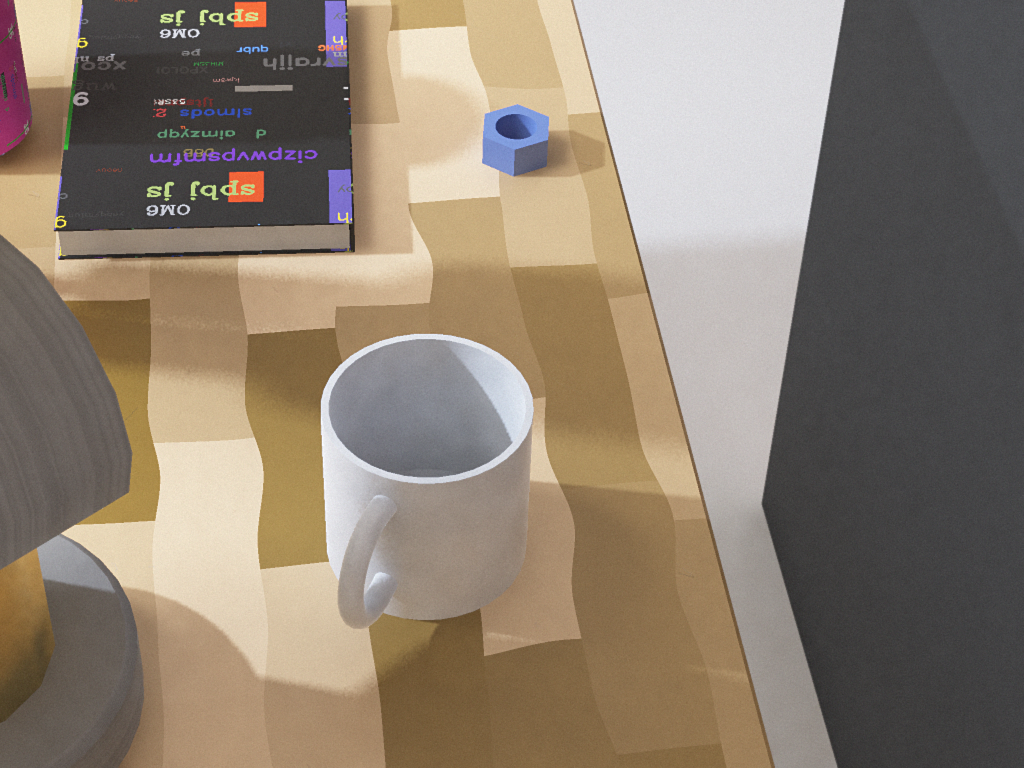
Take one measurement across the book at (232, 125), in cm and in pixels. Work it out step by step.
Actual size ≈ 13.8 cm
Edge pixels: (66, 130), (350, 123)
Size in pixels = √((350 - 66)² + (130 - 123)²) = 284 px
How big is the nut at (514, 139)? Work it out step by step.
Actual size ≈ 3.2 cm
Edge pixels: (483, 138), (547, 142)
Size in pixels = √((547 - 483)² + (142 - 138)²) = 64 px
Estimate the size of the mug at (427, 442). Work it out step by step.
Actual size ≈ 11.3 cm
Edge pixels: (423, 334), (436, 619)
Size in pixels = √((436 - 423)² + (619 - 334)²) = 285 px
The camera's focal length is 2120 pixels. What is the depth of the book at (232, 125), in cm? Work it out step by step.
Depth = focal length · actual size / size in pixels = 2120 · 13.8 / 284 = 103.0 cm
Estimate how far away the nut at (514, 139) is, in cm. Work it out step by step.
Depth = focal length · actual size / size in pixels = 2120 · 3.2 / 64 = 106.0 cm
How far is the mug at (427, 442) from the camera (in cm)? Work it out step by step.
Depth = focal length · actual size / size in pixels = 2120 · 11.3 / 285 = 84.1 cm
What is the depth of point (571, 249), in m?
1.00
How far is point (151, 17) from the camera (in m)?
1.10
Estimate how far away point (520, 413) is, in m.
0.83
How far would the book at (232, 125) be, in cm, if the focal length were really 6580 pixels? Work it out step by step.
Depth = focal length · actual size / size in pixels = 6580 · 13.8 / 284 = 319.7 cm
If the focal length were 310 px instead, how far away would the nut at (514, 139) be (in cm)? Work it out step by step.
Depth = focal length · actual size / size in pixels = 310 · 3.2 / 64 = 15.5 cm
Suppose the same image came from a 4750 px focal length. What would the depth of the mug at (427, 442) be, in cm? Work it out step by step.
Depth = focal length · actual size / size in pixels = 4750 · 11.3 / 285 = 188.3 cm
